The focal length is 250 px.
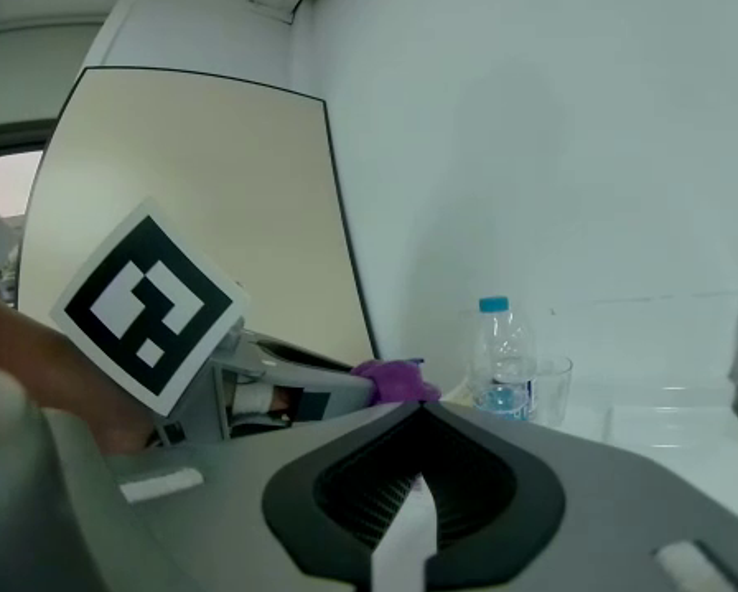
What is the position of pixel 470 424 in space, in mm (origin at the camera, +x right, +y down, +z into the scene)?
(35, 48, 81)

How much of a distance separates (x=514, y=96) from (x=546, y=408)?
0.56 m

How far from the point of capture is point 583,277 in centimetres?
30.1

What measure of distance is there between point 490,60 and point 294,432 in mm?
655

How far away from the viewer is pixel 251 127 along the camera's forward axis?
0.72 m

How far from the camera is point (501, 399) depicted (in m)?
0.23

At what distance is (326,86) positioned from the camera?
0.89m

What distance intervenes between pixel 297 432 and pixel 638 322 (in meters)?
0.45

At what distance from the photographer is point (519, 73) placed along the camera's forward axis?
31.3 centimetres

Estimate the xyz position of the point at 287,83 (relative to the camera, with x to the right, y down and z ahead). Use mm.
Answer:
(-463, -1034, 1024)

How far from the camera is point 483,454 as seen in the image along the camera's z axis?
0.07m

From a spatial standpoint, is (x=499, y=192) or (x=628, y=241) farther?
(x=499, y=192)

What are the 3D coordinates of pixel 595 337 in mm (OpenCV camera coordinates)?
(358, 73, 294)

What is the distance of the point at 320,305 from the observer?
2.407ft

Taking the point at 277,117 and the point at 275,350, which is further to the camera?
the point at 277,117

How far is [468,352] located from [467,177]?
376mm

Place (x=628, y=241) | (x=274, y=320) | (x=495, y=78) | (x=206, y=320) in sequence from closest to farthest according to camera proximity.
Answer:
(x=206, y=320) → (x=628, y=241) → (x=495, y=78) → (x=274, y=320)

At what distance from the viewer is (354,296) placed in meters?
0.79

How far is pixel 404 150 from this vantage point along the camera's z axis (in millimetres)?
581

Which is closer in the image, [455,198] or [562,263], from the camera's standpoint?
[562,263]

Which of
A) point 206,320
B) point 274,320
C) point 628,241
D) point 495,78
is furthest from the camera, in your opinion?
point 274,320

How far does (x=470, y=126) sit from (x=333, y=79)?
2.519ft

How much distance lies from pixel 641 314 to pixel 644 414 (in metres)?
0.16
